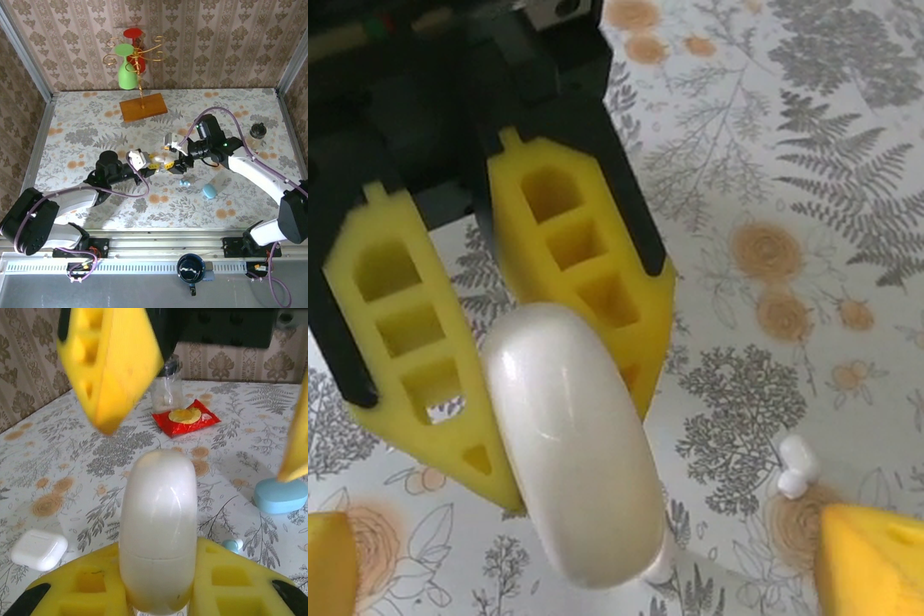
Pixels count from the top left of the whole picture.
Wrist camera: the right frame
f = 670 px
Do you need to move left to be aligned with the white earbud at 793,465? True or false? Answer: False
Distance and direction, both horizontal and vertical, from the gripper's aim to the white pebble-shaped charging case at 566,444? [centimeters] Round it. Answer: Left 0 centimeters and up 1 centimeter
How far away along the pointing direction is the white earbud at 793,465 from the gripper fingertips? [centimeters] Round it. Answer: Around 16 centimeters
